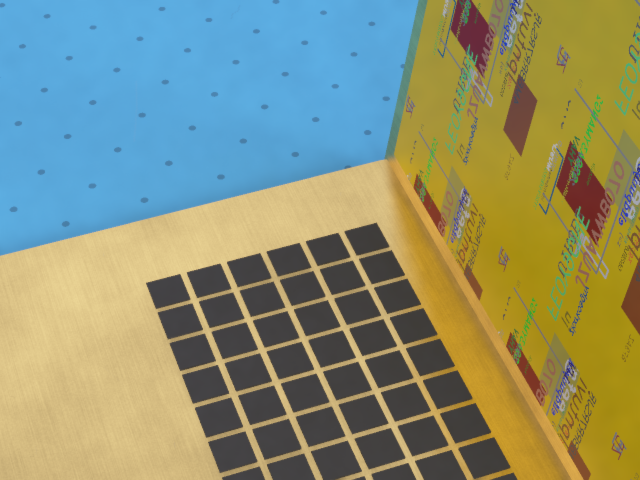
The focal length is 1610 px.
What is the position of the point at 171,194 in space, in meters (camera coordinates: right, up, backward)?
(-0.072, 0.022, -0.782)

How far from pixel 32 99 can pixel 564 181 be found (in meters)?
0.33

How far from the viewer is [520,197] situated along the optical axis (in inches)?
25.74

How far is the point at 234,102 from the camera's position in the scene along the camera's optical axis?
829 millimetres

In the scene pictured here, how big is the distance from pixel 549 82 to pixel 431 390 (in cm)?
14.4

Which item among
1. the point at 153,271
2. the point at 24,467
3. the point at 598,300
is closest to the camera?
the point at 598,300

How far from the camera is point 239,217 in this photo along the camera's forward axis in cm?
75.3

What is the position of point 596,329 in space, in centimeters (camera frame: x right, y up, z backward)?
(10.5, -3.4, -61.0)

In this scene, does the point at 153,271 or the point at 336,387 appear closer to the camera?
the point at 336,387

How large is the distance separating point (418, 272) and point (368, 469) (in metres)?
0.11

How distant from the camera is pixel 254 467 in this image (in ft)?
2.14

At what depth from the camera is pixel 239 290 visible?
720 mm

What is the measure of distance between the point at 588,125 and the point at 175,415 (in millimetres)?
211

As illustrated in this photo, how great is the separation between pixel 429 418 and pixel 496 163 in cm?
10.9

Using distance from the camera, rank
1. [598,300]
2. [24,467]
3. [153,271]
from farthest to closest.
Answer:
[153,271] > [24,467] > [598,300]

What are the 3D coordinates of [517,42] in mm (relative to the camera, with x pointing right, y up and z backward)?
(78, 78, -638)

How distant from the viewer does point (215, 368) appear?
27.06 inches

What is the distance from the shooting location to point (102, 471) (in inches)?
25.62

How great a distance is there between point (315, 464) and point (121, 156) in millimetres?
221

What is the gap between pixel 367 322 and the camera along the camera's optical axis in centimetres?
70.6

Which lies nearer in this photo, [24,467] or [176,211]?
[24,467]

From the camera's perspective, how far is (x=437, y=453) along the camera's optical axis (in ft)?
2.15

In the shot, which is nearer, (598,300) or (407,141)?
(598,300)
